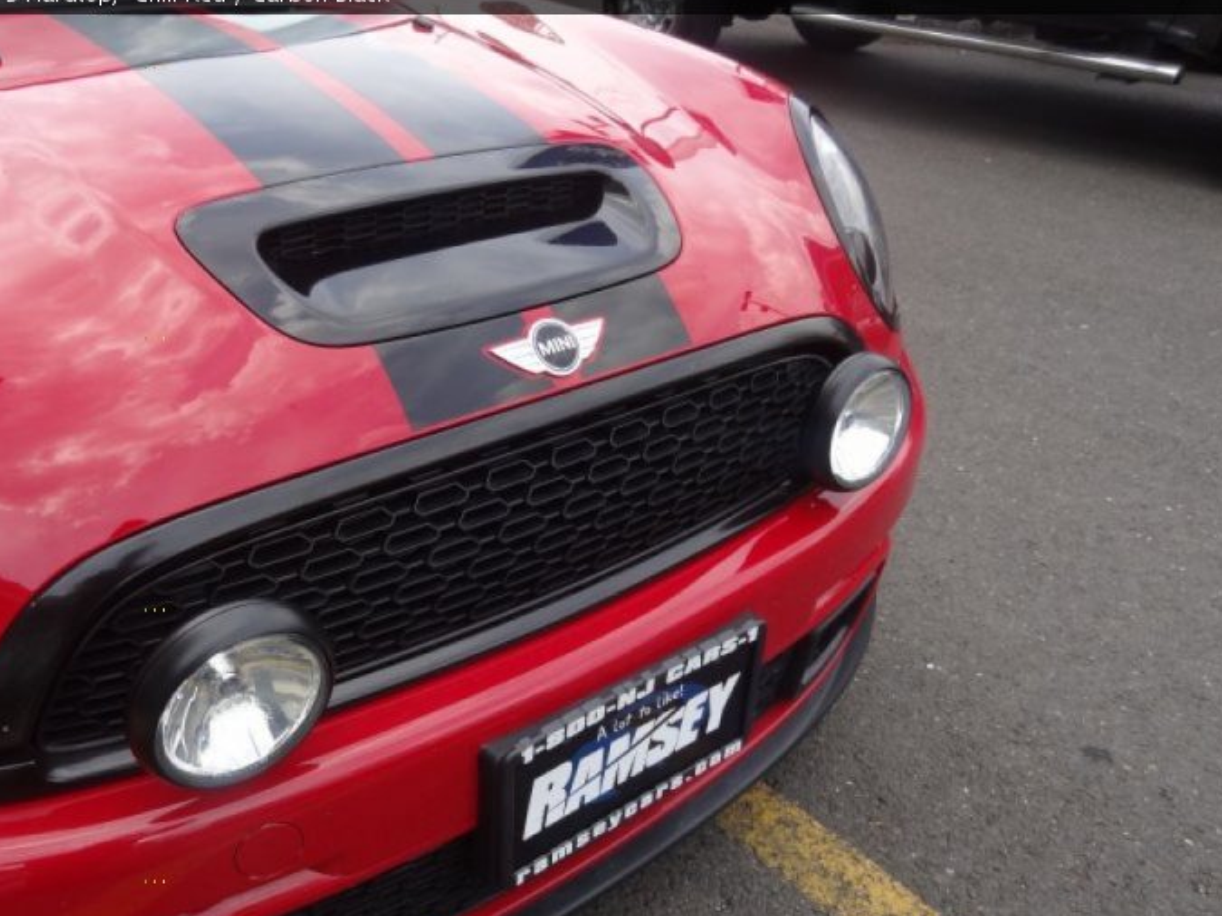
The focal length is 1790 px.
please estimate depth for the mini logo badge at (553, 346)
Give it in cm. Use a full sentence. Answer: In camera coordinates, the mini logo badge at (553, 346) has a depth of 149 centimetres.
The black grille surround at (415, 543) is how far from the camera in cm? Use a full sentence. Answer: The camera is separated from the black grille surround at (415, 543) by 144 centimetres.
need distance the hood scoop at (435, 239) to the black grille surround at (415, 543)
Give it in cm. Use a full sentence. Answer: Measured in 3D, the distance from the hood scoop at (435, 239) to the black grille surround at (415, 543) is 28 centimetres.
